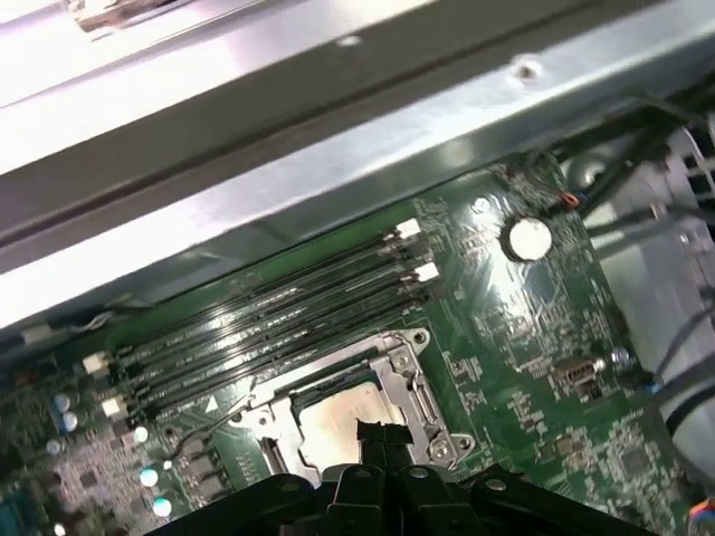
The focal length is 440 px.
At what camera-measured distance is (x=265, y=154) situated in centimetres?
6.1

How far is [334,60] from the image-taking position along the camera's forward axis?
0.06 metres

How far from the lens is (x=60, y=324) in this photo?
0.17m

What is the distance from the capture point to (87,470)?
0.681ft

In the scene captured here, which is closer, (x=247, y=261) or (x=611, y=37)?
(x=611, y=37)

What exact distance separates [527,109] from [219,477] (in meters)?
0.20

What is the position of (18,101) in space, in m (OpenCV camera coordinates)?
(-0.171, -0.088, 0.222)

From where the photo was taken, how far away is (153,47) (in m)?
0.23

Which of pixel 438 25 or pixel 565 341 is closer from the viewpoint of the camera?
pixel 438 25

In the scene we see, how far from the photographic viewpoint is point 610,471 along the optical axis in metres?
0.22

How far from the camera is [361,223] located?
0.21 m

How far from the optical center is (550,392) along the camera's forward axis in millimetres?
217

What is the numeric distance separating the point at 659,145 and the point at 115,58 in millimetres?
285

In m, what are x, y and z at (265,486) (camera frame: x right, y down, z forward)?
(-0.022, 0.052, 0.108)

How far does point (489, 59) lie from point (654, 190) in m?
0.23

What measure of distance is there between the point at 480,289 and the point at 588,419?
3.34 inches
